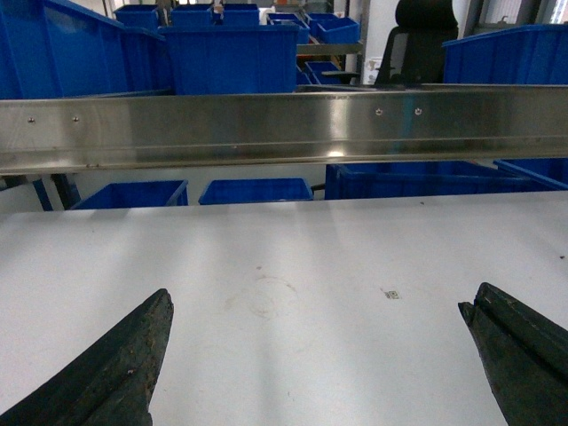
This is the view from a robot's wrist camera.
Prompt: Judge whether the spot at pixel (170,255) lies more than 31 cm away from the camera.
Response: yes

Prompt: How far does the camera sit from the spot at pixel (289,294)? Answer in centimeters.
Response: 40.6

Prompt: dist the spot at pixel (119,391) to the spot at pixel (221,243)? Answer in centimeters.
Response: 42.9

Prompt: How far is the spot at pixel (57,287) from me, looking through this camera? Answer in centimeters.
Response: 41.8

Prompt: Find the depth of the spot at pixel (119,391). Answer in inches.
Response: 2.9

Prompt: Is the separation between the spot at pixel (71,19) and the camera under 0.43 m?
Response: no

